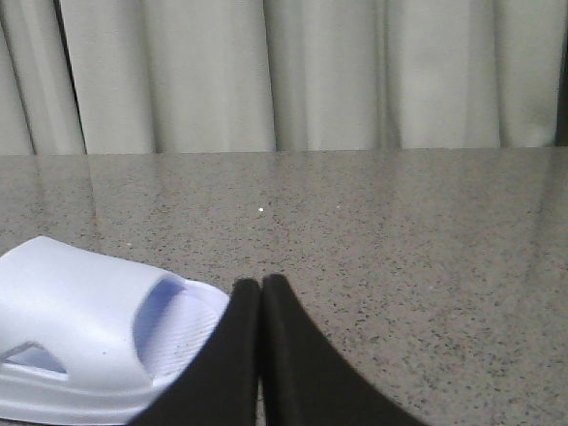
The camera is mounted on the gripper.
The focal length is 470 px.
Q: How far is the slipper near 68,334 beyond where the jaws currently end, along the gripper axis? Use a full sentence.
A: The approach depth from the fingertips to the slipper near 68,334 is about 8.1 centimeters.
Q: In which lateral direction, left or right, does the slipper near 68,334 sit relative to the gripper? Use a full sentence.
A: With the gripper as reference, the slipper near 68,334 sits to the left.
